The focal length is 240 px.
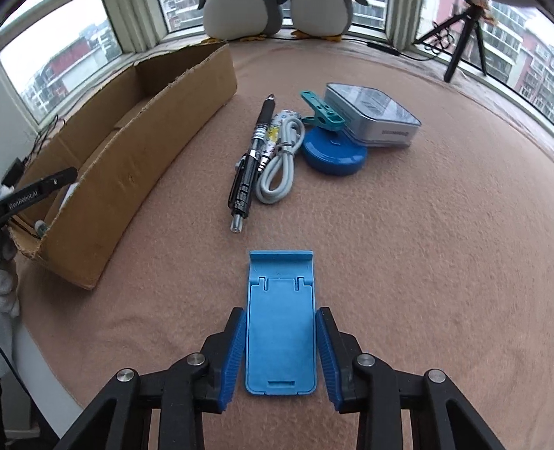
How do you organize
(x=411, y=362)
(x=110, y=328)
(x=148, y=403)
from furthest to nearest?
1. (x=110, y=328)
2. (x=411, y=362)
3. (x=148, y=403)

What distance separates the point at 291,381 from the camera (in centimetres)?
10.0

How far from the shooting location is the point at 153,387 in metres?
0.059

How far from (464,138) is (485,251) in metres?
0.146

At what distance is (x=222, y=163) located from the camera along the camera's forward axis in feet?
0.614

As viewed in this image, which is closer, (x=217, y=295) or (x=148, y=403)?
(x=148, y=403)

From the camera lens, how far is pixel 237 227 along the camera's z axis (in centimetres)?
13.7

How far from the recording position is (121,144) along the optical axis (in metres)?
0.126

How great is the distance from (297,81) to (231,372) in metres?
0.298

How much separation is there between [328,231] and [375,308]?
5.5 cm

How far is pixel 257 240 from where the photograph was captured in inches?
5.86

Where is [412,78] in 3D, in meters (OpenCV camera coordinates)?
(0.201, -0.230, 0.272)

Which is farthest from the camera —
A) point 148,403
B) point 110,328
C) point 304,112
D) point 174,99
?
point 304,112

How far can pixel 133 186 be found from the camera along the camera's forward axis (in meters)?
0.151

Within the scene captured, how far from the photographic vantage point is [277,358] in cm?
10.5

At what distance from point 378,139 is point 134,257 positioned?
0.201 m

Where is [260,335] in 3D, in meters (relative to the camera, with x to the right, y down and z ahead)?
(-0.008, 0.055, 0.111)

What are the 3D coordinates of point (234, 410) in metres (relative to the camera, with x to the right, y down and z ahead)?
(-0.023, 0.097, 0.097)

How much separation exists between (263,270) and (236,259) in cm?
2.2

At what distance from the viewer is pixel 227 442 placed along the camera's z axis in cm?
8.7

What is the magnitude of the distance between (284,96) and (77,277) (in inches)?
10.01

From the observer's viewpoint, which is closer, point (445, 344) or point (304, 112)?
point (445, 344)

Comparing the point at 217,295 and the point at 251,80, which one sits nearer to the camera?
the point at 217,295
